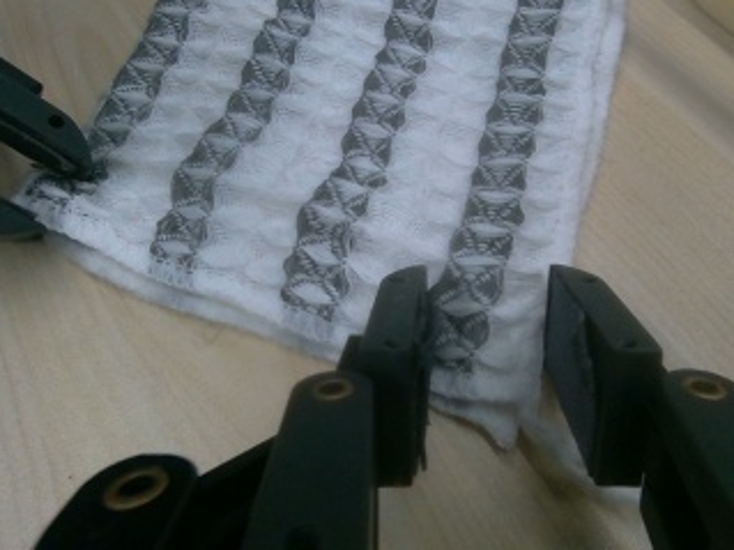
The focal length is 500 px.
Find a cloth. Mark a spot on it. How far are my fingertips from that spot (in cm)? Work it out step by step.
Where the fingertips would meet: pixel (480, 303), depth ≈ 11.2 cm
Cloth: pixel (341, 141), depth ≈ 13.2 cm
Forward = object depth - fingertip depth = 13.2 - 11.2 = 2.0 cm
Right of the fingertips ≈ -3.5 cm
Down from the fingertips ≈ -4.2 cm
Total distance = √(forward² + right² + down²) = √(2.0² + (-3.5)² + (-4.2)²) = 5.8 cm
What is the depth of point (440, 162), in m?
0.129
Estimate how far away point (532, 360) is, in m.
0.103
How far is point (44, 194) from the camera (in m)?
0.126
